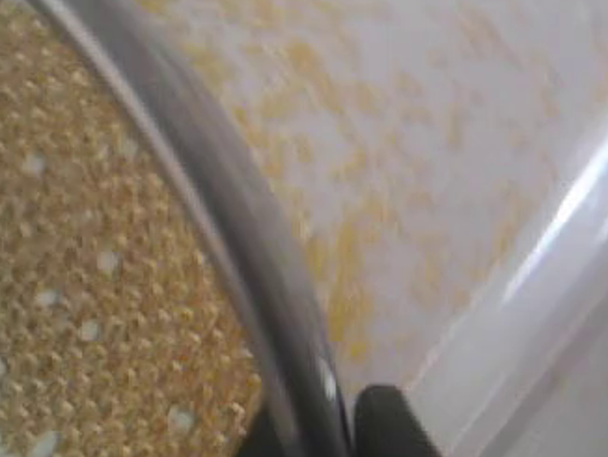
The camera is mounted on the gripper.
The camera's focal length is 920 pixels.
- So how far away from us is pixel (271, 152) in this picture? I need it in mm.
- It's roughly 180 millimeters from the lens.
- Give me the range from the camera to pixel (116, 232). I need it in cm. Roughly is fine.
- 14 centimeters.
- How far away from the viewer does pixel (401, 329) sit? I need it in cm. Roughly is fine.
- The depth is 18 centimeters.
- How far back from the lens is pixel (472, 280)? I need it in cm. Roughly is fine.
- The depth is 18 centimeters.
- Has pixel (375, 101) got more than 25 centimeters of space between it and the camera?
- nope
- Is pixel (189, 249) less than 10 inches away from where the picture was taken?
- yep
